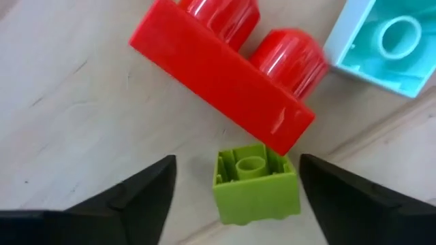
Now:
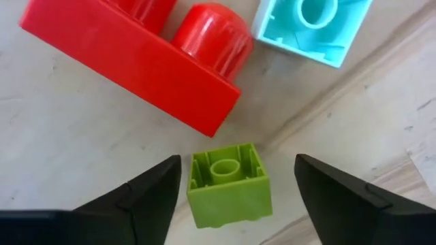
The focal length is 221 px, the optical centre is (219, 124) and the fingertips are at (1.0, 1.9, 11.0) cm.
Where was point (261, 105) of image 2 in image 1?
[318, 125]
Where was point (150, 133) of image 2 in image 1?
[206, 142]
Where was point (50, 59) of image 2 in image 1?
[128, 69]
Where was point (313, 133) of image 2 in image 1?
[367, 157]
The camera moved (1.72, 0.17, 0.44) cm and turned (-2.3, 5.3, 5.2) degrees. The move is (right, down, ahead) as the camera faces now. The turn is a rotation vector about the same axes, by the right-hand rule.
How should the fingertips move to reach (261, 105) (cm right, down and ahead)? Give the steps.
Same point in image 1: (318, 125)
Lens distortion: small
Corrected for the turn = (318, 125) rotated by (2.3, -5.3, -5.2) degrees = (294, 108)
Parallax in x = 294 − 261 = 33 px
Pixels from centre = 294 − 219 = 75 px
Depth = (focal length × move right − pixels from centre × move ahead) / parallax = (221 × 1.72 − 75 × 0.44) / 33 = (380.12 − 33) / 33 = 347.12 / 33 = 10.5 cm
Right of the camera = (x − centre x) × depth / focal length = (261 − 219) × 10.5 / 221 = 2.0 cm
Down from the camera = (y − centre y) × depth / focal length = (105 − 124) × 10.5 / 221 = -0.9 cm
From the fingertips = (right, down, depth) − fingertips = (2.0, -0.9, 10.5) − (1.0, 1.9, 11.0) = (1.0, -2.8, -0.5) cm
Between the fingers? no
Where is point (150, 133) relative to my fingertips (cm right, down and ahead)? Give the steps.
Same point in image 1: (206, 142)
Lens distortion: small
Corrected for the turn = (206, 142) rotated by (2.3, -5.3, -5.2) degrees = (187, 135)
Parallax in x = 187 − 150 = 37 px
Pixels from centre = 187 − 219 = -32 px
Depth = (focal length × move right − pixels from centre × move ahead) / parallax = (221 × 1.72 − (-32) × 0.44) / 37 = (380.12 − (-14.08)) / 37 = 394.2 / 37 = 10.7 cm
Right of the camera = (x − centre x) × depth / focal length = (150 − 219) × 10.7 / 221 = -3.3 cm
Down from the camera = (y − centre y) × depth / focal length = (133 − 124) × 10.7 / 221 = 0.4 cm
From the fingertips = (right, down, depth) − fingertips = (-3.3, 0.4, 10.7) − (1.0, 1.9, 11.0) = (-4.3, -1.5, -0.3) cm
Between the fingers? maybe
